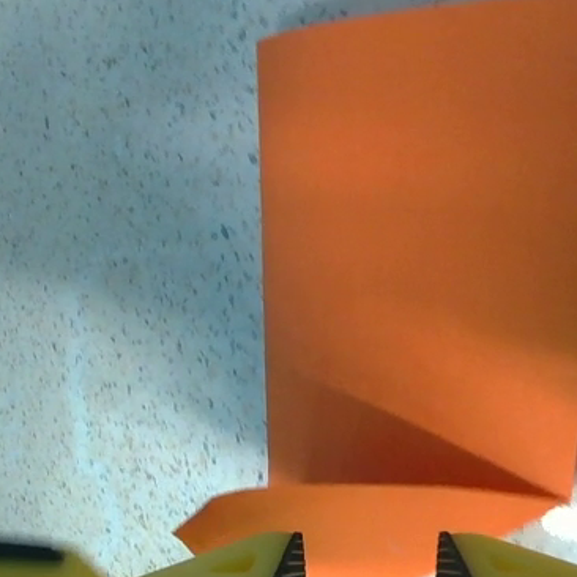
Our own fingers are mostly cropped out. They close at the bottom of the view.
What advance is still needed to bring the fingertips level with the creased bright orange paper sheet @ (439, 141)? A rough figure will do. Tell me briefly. About 7 cm.
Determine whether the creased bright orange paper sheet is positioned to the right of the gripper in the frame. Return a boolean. True
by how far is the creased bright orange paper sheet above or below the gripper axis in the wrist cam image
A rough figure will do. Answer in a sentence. Go 5 cm up.
